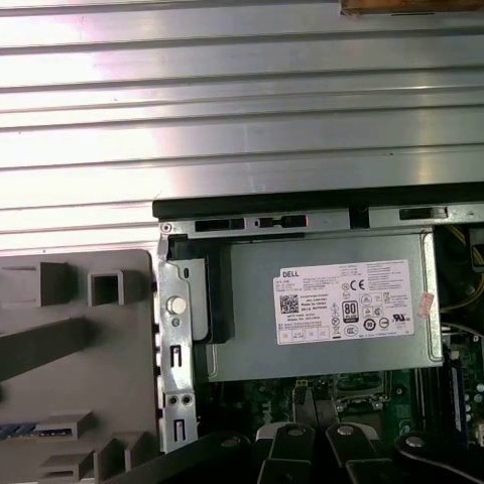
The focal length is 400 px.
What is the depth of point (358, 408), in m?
0.36
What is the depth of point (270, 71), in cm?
39.5
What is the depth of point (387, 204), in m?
0.22
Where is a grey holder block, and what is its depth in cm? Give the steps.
Position in the image: (52, 279)
Endpoints: (34, 265), (40, 307)
Size in pixels = √((40 − 34)² + (307 − 265)²) = 42 px
Real size ≈ 3.6 cm
Depth = focal length × real size ÷ size in pixels = 400 × 3.6 ÷ 42 = 34.3 cm
